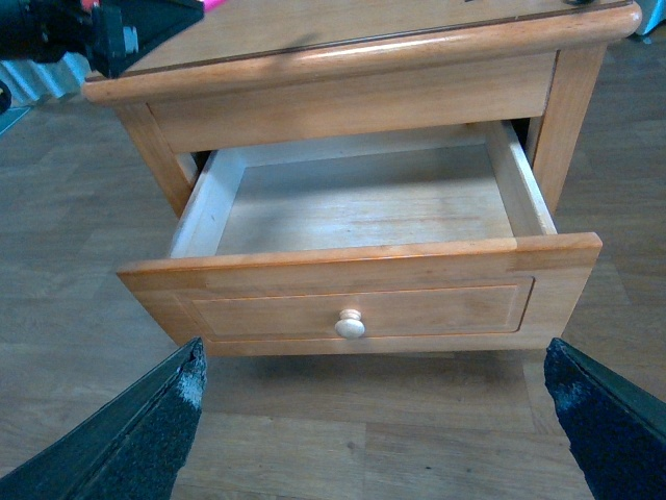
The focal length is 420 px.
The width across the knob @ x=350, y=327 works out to 2.1 centimeters.
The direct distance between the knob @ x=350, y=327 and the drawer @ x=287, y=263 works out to 7.7 centimeters.
